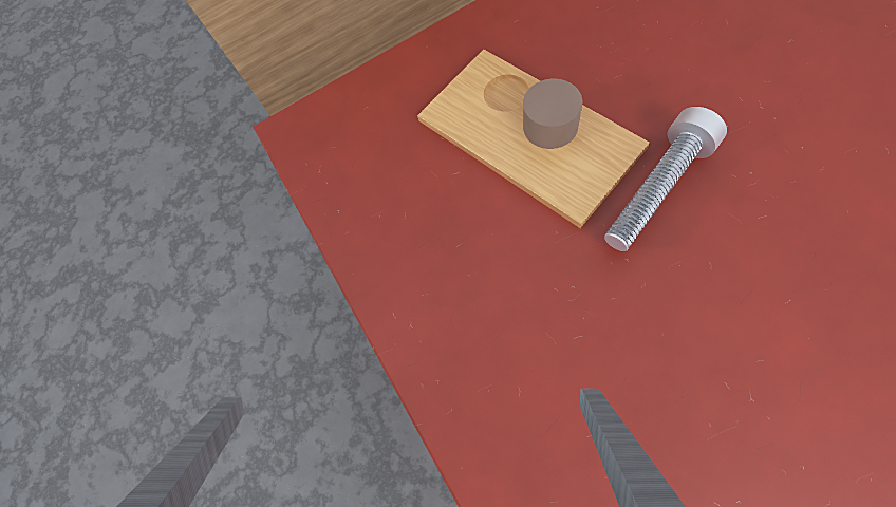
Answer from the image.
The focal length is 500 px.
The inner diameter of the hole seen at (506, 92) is 4.1 centimetres.
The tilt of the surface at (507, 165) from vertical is 90 degrees.
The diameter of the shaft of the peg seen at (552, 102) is 4.6 centimetres.
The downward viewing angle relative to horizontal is 66 degrees.
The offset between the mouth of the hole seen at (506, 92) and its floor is 0.5 centimetres.
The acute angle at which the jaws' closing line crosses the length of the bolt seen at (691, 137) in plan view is 50 degrees.
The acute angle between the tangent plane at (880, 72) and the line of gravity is 90 degrees.
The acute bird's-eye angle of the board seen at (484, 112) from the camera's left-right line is 41 degrees.
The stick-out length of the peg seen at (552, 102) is 3.1 centimetres.
